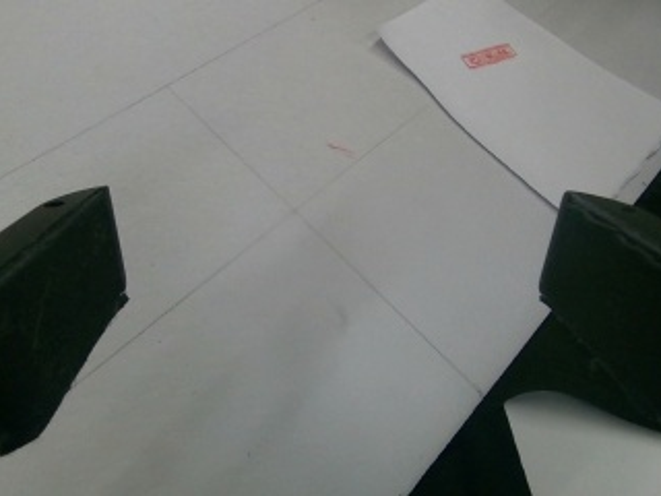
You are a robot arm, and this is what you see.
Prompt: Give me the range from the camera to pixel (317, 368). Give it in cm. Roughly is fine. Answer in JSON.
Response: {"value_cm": 17}

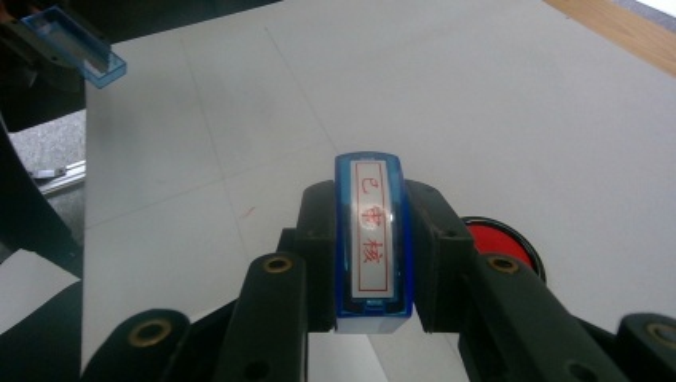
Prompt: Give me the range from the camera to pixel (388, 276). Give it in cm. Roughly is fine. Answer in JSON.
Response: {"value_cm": 9}

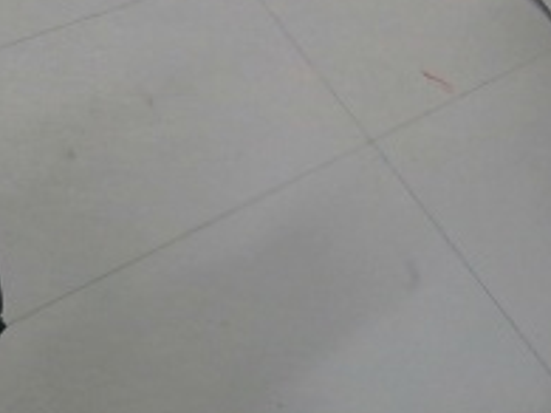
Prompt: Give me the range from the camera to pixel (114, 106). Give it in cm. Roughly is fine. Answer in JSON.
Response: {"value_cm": 21}

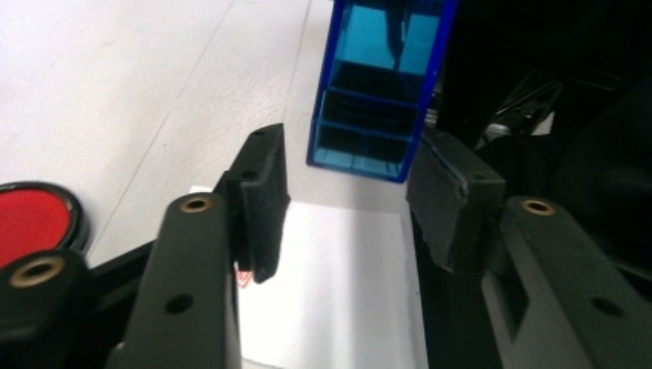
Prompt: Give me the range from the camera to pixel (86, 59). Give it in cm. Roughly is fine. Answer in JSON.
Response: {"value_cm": 29}

